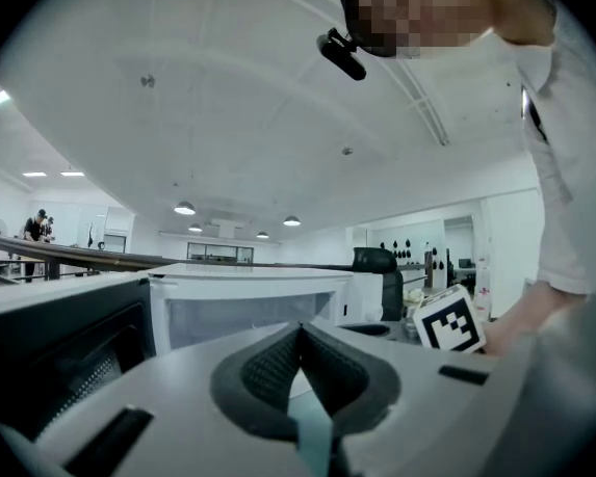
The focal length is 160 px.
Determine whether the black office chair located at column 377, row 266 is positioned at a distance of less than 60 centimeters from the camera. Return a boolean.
false
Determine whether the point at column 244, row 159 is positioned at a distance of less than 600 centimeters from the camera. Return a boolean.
true
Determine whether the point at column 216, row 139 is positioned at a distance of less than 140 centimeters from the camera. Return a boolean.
false
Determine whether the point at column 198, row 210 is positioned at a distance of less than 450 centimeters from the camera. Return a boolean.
false
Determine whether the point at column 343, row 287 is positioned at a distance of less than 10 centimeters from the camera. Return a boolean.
false
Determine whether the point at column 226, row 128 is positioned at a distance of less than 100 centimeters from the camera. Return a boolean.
false
